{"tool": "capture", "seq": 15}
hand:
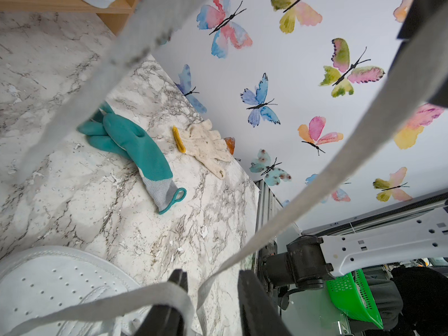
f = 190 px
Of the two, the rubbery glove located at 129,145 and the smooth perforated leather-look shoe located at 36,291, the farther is the rubbery glove.
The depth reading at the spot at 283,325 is 6.2 cm.
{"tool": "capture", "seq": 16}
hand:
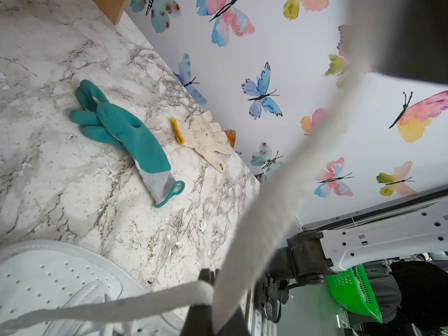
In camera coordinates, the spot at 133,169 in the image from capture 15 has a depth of 30.4 cm.
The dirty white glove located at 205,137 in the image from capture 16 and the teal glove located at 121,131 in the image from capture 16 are 24.2 cm apart.
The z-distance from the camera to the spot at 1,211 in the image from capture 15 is 17.0 cm.
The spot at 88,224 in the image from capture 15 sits 22.3 cm from the camera.
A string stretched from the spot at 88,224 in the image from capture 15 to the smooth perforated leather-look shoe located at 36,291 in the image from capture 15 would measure 9.6 cm.
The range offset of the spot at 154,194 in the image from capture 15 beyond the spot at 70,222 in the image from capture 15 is 9.6 cm.
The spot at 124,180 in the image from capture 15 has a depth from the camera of 28.3 cm.
